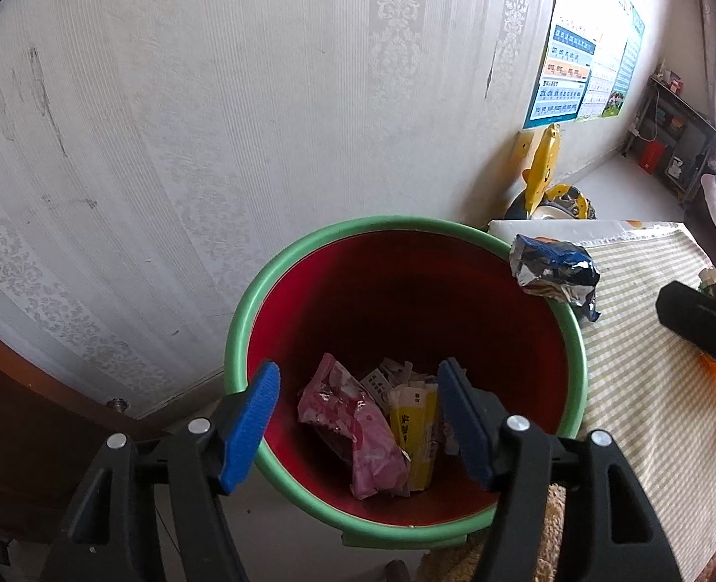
Q1. How much deeper does the pink wrapper located at (358, 427) sit in the image than the bin located at (236, 322)?
A1. around 2.5 inches

Q2. how far is the bin located at (236, 322) from pixel (421, 333) in real life
A2. around 8.1 inches

Q3. Between pixel (338, 216) and the pink wrapper located at (358, 427), what's the distance?
A3. around 12.3 inches

Q4. Pixel (421, 333) — depth?
A4. around 12.9 inches

Q5. Depth of pixel (301, 319) from the viewer?
A5. around 10.4 inches

Q6. please estimate depth for pixel (257, 505)
A6. around 19.7 inches

